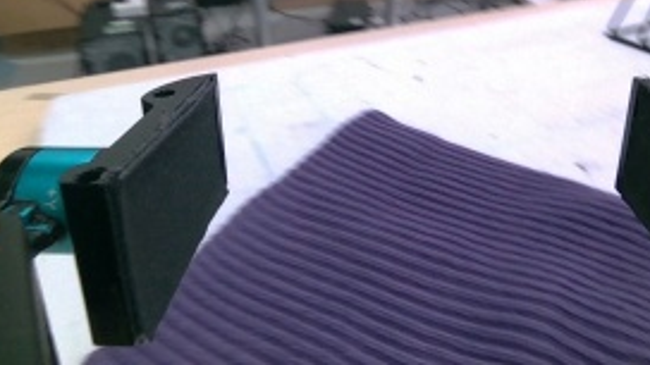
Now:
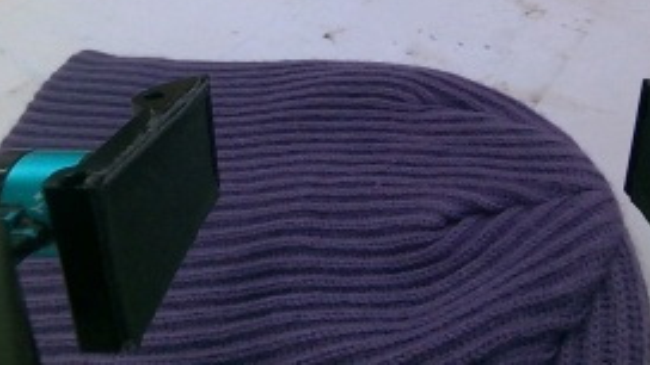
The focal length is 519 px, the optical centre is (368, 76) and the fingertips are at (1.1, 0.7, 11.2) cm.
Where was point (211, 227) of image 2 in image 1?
[465, 285]
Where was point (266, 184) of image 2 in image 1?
[518, 269]
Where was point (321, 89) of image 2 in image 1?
[580, 207]
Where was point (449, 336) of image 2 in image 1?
out of view
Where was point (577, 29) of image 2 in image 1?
out of view
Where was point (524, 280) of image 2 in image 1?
out of view
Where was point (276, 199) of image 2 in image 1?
[527, 284]
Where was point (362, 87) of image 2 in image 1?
[620, 218]
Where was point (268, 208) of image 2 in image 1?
[520, 289]
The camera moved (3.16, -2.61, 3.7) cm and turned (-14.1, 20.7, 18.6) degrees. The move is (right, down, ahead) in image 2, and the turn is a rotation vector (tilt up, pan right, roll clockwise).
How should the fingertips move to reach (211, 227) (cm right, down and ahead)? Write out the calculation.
Match in image 1: (465, 285)
Lens distortion: small
With the camera's turn undone = (465, 285) rotated by (14.1, -20.7, -18.6) degrees = (315, 137)
Disparity in x = 315 − 211 = 104 px
Pixels from centre = 315 − 368 = -53 px
Depth = (focal length × move right − pixels from centre × move ahead) ÷ disparity = (519 × 3.16 − (-53) × 3.7) ÷ 104 = (1640.04 − (-196.1)) ÷ 104 = 1836.14 ÷ 104 = 17.7 cm
Right of the camera = (x − centre x) × depth ÷ focal length = (211 − 368) × 17.7 ÷ 519 = -5.4 cm
Down from the camera = (y − centre y) × depth ÷ focal length = (227 − 76) × 17.7 ÷ 519 = 5.1 cm
From the fingertips = (right, down, depth) − fingertips = (-5.4, 5.1, 17.7) − (1.1, 0.7, 11.2) = (-6.5, 4.4, 6.5) cm
Is that point where the fingertips would close? no
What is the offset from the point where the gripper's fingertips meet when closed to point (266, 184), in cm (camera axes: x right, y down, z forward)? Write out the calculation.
Match in image 1: (518, 269)
Lens distortion: small
With the camera's turn undone = (518, 269) rotated by (14.1, -20.7, -18.6) degrees = (355, 106)
Disparity in x = 355 − 266 = 89 px
Pixels from centre = 355 − 368 = -13 px
Depth = (focal length × move right − pixels from centre × move ahead) ÷ disparity = (519 × 3.16 − (-13) × 3.7) ÷ 89 = (1640.04 − (-48.1)) ÷ 89 = 1688.14 ÷ 89 = 19.0 cm
Right of the camera = (x − centre x) × depth ÷ focal length = (266 − 368) × 19.0 ÷ 519 = -3.7 cm
Down from the camera = (y − centre y) × depth ÷ focal length = (184 − 76) × 19.0 ÷ 519 = 4.0 cm
From the fingertips = (right, down, depth) − fingertips = (-3.7, 4.0, 19.0) − (1.1, 0.7, 11.2) = (-4.8, 3.3, 7.8) cm
Is that point where the fingertips would close? no
